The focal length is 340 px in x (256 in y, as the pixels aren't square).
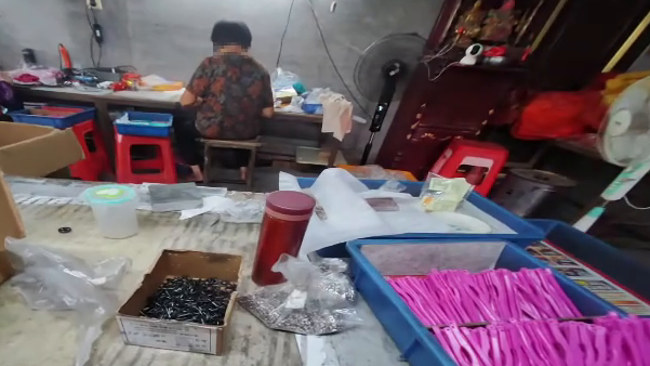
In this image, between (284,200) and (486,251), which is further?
(486,251)

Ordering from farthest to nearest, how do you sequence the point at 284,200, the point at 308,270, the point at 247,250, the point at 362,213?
the point at 362,213 > the point at 247,250 > the point at 284,200 > the point at 308,270

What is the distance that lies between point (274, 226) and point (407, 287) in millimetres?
213

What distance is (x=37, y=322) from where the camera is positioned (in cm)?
31.3

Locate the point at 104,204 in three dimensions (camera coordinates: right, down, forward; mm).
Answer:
(-347, 36, 484)

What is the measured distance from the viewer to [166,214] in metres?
0.65

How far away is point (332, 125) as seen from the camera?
2.37 m

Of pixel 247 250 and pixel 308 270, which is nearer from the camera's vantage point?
pixel 308 270

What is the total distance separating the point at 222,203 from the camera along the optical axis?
2.363ft

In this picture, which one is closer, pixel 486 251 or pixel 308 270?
pixel 308 270

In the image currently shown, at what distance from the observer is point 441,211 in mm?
858

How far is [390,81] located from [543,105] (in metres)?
0.83

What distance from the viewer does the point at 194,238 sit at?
580 millimetres

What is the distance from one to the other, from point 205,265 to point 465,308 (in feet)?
1.16

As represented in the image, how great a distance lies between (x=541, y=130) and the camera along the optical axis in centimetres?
233.0

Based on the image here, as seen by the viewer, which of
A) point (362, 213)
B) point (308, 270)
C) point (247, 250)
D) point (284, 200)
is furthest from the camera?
point (362, 213)

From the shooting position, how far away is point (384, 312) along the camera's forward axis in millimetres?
437

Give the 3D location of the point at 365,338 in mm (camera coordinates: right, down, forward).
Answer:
(57, 264, 409)

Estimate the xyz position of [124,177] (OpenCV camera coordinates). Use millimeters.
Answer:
(-1219, -73, 1940)

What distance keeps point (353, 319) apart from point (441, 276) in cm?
14.4

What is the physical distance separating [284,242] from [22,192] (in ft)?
2.12

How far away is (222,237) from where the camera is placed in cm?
60.0

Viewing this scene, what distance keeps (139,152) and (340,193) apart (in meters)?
2.23
